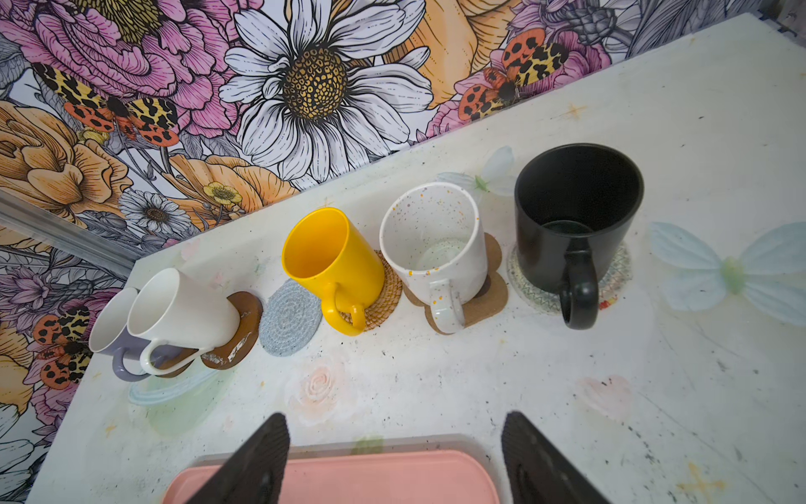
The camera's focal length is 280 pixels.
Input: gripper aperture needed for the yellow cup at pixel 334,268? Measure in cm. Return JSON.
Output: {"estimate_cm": 7.5}
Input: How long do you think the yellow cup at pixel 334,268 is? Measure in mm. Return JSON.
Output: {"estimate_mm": 117}
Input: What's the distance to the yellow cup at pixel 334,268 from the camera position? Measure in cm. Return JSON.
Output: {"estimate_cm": 26.8}
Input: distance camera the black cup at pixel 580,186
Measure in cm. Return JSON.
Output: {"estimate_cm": 24.1}
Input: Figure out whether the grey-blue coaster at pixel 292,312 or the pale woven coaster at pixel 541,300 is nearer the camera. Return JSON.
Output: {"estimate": "pale woven coaster"}
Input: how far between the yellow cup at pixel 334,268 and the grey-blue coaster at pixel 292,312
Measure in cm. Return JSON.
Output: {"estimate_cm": 16.0}
